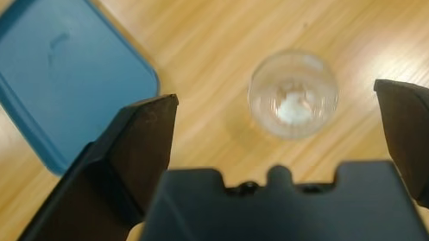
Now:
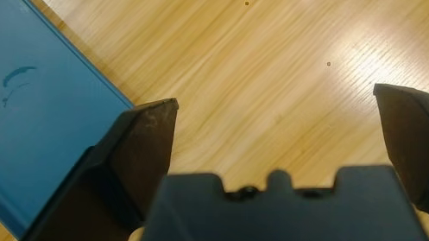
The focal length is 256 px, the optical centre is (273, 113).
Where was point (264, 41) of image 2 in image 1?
[250, 8]
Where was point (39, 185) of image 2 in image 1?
[68, 126]
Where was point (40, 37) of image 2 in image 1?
[82, 12]
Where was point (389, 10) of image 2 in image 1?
out of view
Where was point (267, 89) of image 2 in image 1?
[251, 48]
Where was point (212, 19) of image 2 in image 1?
out of view
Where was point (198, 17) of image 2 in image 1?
out of view
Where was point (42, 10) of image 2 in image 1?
out of view
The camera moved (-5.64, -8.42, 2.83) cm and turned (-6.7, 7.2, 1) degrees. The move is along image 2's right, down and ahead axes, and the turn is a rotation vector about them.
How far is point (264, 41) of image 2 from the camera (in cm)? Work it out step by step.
Same point in image 1: (250, 8)
Lens distortion: small
Corrected for the turn = (250, 8) rotated by (6.7, -7.2, -1) degrees = (212, -31)
Parallax in y = -31 - 41 = -72 px
Pixels from centre = -31 - 113 = -144 px
Depth = (focal length · move down - pixels from centre · move ahead) / parallax = (256 · (-8.42) - (-144) · 2.83) / (-72) = (-2155.52 - (-407.52)) / (-72) = -1748 / (-72) = 24.3 cm
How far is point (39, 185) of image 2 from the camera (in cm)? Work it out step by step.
Same point in image 1: (68, 126)
Lens distortion: small
Corrected for the turn = (68, 126) rotated by (6.7, -7.2, -1) degrees = (9, 100)
Parallax in y = 100 - 185 = -85 px
Pixels from centre = 100 - 113 = -13 px
Depth = (focal length · move down - pixels from centre · move ahead) / parallax = (256 · (-8.42) - (-13) · 2.83) / (-85) = (-2155.52 - (-36.79)) / (-85) = -2118.73 / (-85) = 24.9 cm
